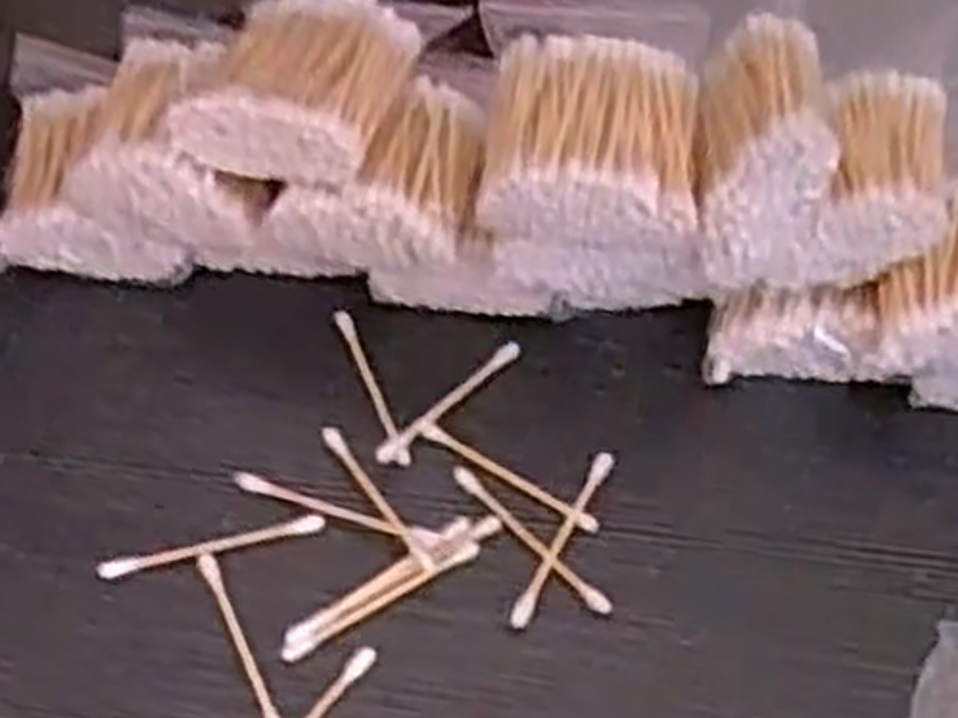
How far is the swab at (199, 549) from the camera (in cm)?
44.1
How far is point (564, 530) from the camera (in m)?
0.44
